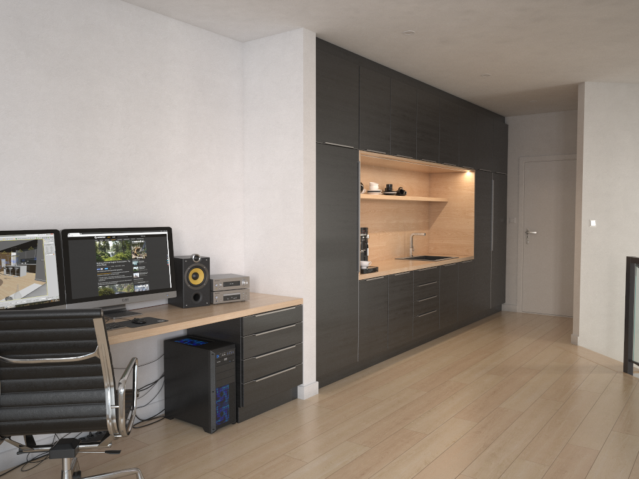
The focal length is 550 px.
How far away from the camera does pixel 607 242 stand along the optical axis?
5.72 m

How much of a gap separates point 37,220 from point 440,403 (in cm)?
291

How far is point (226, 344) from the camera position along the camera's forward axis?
3.56 meters

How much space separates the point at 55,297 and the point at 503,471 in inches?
102

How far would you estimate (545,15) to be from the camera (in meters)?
3.72

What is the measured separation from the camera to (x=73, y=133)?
10.6ft

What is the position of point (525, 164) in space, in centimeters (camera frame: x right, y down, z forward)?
(280, -102, 752)

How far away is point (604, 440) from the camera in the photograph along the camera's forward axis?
132 inches

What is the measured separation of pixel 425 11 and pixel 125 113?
6.74ft

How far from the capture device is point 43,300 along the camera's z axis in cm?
297

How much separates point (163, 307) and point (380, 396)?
172 centimetres

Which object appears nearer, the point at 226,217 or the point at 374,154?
the point at 226,217

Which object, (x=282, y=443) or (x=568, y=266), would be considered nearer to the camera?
(x=282, y=443)

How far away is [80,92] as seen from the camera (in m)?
3.25

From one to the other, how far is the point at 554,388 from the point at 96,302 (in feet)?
11.2

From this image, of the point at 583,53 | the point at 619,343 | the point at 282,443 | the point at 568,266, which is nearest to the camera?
the point at 282,443

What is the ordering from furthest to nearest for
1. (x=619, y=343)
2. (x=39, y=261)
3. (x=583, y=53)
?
(x=619, y=343) → (x=583, y=53) → (x=39, y=261)

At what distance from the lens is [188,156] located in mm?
3915

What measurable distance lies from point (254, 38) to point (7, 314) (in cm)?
284

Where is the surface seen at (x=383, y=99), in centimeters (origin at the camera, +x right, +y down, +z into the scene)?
(57, -124, 490)

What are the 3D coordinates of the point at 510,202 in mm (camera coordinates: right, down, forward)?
(2649, -514, 7664)

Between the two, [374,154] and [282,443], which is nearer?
[282,443]

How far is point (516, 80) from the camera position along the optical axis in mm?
5530
